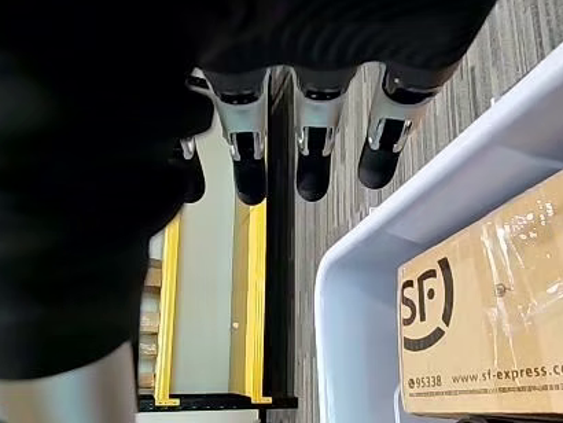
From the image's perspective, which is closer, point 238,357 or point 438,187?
point 438,187

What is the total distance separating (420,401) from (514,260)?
8.2cm

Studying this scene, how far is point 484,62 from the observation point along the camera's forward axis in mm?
661

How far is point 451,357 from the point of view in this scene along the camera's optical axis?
187 millimetres

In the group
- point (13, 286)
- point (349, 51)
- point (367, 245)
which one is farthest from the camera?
point (367, 245)

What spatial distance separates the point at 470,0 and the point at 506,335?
0.136 metres

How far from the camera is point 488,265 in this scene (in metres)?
0.181

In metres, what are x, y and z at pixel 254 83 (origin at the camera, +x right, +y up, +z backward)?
(-0.007, 0.034, -0.123)

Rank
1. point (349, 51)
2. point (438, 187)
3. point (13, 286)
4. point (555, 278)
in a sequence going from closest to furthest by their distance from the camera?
point (13, 286)
point (349, 51)
point (555, 278)
point (438, 187)

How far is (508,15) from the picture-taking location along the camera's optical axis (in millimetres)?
635

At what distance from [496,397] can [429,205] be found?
9.6cm

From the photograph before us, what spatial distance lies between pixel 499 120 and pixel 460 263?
64 mm

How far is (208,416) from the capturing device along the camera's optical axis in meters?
1.174

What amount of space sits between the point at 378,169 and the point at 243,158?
0.160 feet

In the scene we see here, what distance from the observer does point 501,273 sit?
172mm

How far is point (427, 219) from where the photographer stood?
0.747 feet

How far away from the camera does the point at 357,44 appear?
7.9 centimetres

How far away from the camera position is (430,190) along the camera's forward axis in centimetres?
20.9

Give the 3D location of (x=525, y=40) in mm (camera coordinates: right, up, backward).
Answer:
(322, 223, -598)

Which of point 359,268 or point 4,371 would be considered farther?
point 359,268

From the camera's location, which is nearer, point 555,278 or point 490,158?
point 555,278

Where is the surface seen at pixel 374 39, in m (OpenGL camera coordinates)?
(0.016, 0.029, -0.078)

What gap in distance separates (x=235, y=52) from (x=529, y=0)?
0.667 m
